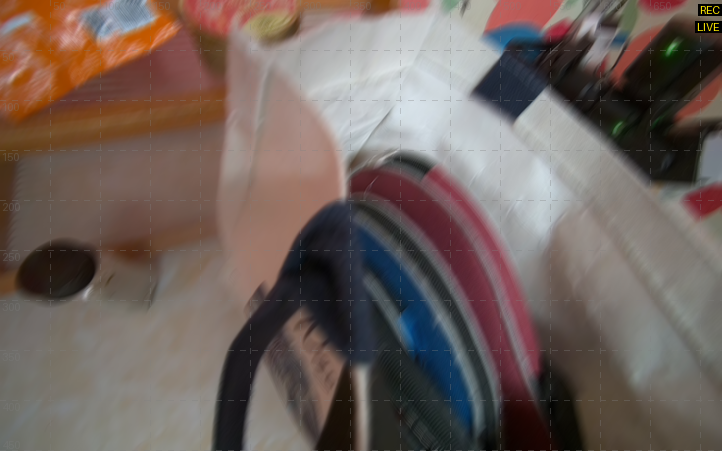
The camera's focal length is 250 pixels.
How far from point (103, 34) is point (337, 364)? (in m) Close to 0.277 m.
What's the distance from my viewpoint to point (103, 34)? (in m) 0.191 m from the camera.
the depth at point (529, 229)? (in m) I'd estimate 0.184 m.
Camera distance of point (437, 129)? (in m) 0.185 m, roughly.
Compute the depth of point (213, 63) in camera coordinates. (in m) Approximately 0.216 m.
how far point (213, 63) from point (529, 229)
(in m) roughly 0.284 m
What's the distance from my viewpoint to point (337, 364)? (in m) It's roughly 0.091 m from the lens.
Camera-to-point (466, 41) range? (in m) Maybe 0.151 m.
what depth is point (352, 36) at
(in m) About 0.107 m from the camera.
